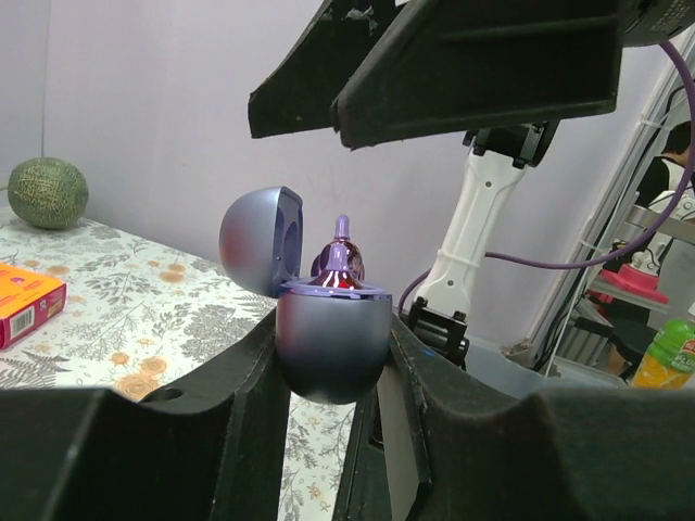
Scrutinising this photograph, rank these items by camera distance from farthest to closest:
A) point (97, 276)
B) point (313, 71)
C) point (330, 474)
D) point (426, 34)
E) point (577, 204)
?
point (577, 204)
point (97, 276)
point (330, 474)
point (313, 71)
point (426, 34)

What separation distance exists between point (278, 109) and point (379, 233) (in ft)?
2.054

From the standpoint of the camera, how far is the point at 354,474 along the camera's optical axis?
17.01 inches

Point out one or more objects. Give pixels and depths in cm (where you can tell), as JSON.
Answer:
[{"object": "wireless bluetooth earbuds", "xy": [341, 250]}, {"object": "charging case", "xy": [331, 320], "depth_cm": 8.9}]

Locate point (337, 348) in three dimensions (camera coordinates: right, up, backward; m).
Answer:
(0.000, -0.018, -0.089)

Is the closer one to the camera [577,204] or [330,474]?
[330,474]

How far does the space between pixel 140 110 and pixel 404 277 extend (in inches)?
23.08

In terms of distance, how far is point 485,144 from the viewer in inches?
18.63

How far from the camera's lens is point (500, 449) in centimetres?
4.6

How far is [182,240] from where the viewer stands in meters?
0.854

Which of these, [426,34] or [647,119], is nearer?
[426,34]

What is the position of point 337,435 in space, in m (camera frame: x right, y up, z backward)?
(-0.002, -0.192, -0.476)

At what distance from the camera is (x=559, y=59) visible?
118 millimetres

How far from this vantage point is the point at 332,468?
16.95 inches

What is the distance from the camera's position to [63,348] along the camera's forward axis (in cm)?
47.8

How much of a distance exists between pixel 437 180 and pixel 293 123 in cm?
60.7

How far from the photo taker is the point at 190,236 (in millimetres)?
848

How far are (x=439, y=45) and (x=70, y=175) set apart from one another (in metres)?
0.780
